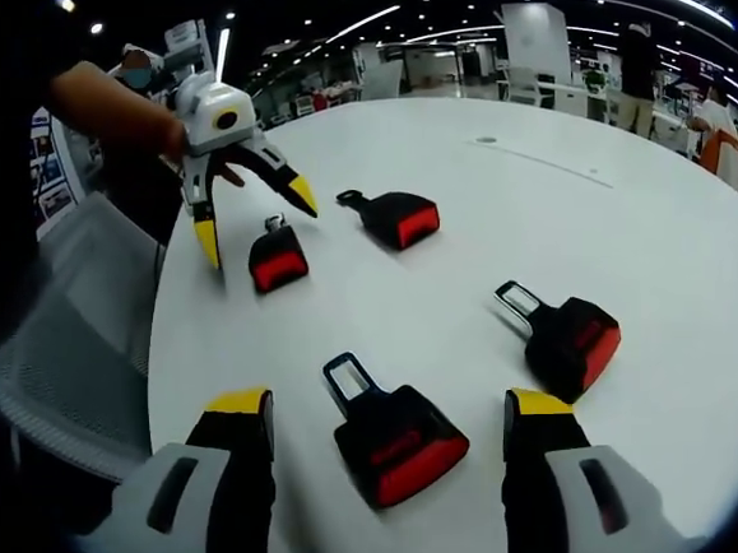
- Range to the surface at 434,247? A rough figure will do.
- Roughly 23 centimeters from the viewpoint.
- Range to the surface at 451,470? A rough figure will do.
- Roughly 10 centimeters from the viewpoint.
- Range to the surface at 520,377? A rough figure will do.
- Roughly 13 centimeters from the viewpoint.
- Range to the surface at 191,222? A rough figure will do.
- Roughly 47 centimeters from the viewpoint.
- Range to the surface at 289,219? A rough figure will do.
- Roughly 34 centimeters from the viewpoint.
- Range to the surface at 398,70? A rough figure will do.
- Roughly 125 centimeters from the viewpoint.
